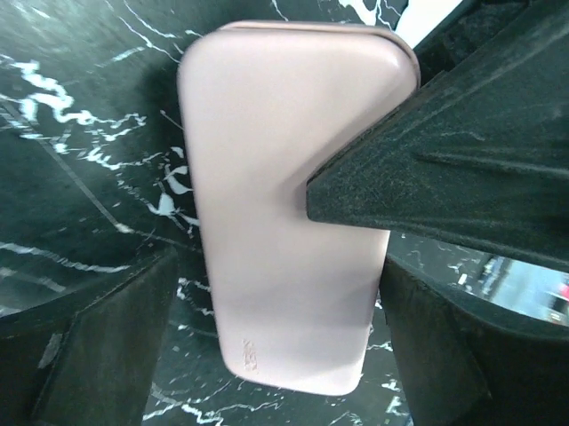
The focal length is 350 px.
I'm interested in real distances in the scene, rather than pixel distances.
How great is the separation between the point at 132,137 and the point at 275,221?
0.066m

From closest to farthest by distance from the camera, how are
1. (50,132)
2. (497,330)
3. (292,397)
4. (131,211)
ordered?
(497,330) < (50,132) < (131,211) < (292,397)

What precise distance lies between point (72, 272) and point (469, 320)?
13.9 cm

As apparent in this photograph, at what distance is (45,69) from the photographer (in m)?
0.113

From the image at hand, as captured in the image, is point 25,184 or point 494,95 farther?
point 25,184

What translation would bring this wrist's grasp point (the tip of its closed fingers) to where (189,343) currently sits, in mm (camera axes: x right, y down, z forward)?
(-45, 49, 35)

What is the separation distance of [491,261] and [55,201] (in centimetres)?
46.3

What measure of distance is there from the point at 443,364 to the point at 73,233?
133mm

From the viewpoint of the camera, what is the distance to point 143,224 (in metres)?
0.149

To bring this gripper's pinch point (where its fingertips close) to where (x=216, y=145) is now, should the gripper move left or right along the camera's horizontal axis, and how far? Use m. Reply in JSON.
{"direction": "left", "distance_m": 0.018}

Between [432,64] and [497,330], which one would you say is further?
[432,64]

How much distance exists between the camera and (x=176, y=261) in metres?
0.150

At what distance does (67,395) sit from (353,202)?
0.082 m

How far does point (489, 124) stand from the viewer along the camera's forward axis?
0.242ft

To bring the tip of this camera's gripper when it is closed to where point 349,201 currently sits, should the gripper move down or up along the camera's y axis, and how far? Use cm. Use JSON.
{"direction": "up", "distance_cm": 2.3}

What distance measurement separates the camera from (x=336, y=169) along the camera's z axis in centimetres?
9.6

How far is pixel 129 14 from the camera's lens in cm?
12.3

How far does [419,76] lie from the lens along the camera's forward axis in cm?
9.5

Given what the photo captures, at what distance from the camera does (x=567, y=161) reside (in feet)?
0.230

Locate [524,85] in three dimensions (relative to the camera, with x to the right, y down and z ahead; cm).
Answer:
(4.9, -2.6, 6.8)

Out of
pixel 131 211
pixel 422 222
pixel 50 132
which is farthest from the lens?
pixel 131 211

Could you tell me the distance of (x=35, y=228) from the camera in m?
0.125

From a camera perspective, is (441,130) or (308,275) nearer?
(441,130)

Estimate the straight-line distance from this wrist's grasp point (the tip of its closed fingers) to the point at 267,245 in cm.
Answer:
2.2

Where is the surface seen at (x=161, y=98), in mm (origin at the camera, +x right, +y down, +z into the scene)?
(-46, -47, 138)

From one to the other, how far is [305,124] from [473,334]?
0.069 metres

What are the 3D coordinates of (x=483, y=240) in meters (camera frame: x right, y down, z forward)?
(0.050, 0.006, 0.084)
